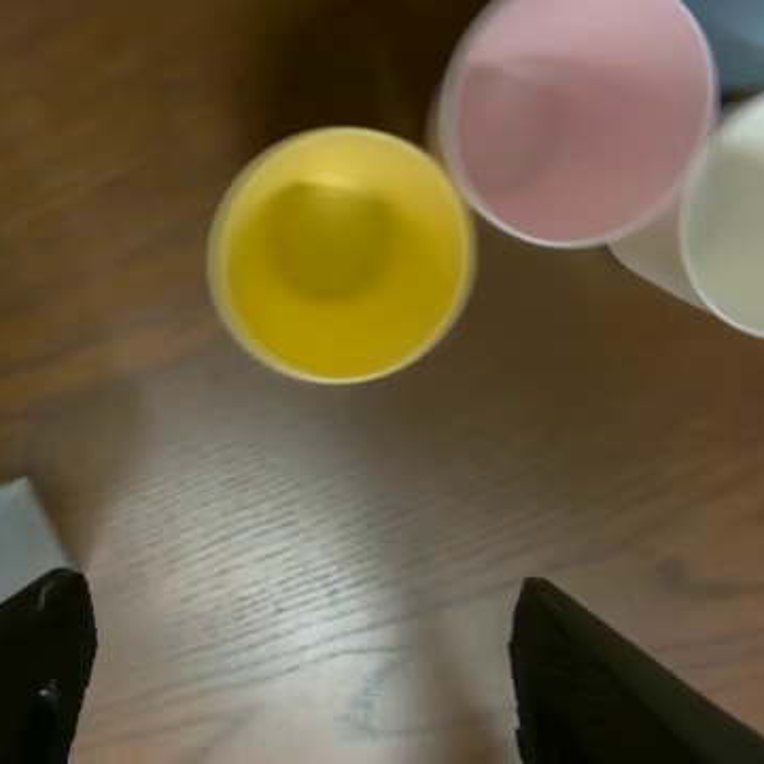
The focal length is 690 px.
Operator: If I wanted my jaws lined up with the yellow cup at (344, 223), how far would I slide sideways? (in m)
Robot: 0.020 metres right, approximately.
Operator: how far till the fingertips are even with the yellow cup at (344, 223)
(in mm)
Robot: Approx. 211 millimetres.
